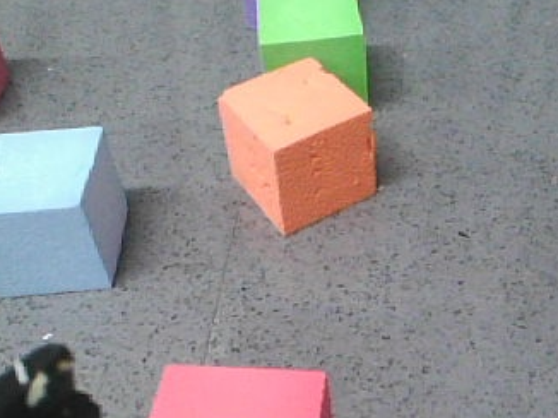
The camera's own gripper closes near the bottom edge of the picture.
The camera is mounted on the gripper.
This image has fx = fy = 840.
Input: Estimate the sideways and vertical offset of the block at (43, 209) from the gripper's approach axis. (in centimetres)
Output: Left: 14.5 cm and down: 8.5 cm.
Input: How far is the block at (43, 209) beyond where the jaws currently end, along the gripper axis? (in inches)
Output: 10.4 in.
